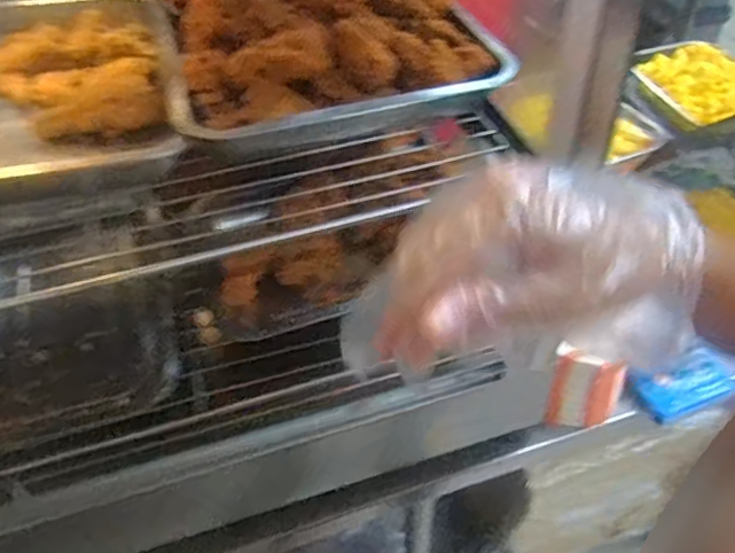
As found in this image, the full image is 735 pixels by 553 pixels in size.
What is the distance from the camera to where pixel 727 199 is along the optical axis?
0.99m

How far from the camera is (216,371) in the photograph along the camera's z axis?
62.7 cm

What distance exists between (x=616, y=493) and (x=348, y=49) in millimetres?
902

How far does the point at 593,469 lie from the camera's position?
3.371 feet

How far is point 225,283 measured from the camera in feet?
2.15

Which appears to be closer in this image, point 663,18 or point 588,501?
point 588,501

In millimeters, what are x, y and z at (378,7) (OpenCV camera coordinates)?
(10, -246, 600)

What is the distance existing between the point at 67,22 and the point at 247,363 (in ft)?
1.24

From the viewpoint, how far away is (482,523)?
1215 mm

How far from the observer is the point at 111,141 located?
1.912ft

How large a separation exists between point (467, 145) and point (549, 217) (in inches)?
13.56

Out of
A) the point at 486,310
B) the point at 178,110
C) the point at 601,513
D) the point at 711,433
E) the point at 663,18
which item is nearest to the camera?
the point at 486,310

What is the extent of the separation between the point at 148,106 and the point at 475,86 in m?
0.28

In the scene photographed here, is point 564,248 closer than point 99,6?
Yes

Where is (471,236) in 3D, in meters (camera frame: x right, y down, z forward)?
(0.041, -0.015, 0.258)

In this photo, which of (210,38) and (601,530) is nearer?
(210,38)

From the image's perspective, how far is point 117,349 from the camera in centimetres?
64.6

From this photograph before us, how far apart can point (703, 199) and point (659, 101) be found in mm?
302

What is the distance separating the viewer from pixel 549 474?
0.99 meters

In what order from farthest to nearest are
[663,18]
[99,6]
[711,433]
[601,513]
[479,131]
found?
[663,18] > [601,513] > [711,433] > [99,6] > [479,131]

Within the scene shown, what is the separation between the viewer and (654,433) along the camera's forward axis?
3.239 feet

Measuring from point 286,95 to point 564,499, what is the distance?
0.86m

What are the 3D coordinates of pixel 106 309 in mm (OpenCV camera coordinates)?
(-252, 31, 659)
